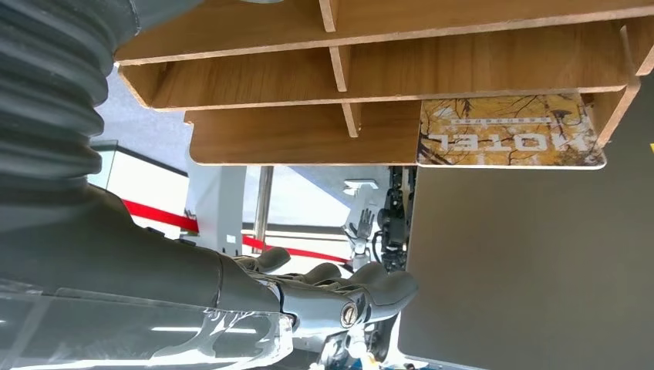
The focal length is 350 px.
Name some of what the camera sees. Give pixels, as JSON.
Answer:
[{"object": "tray", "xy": [309, 85]}, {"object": "yellow hotel key card", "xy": [510, 131]}]

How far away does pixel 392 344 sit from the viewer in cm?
189.4
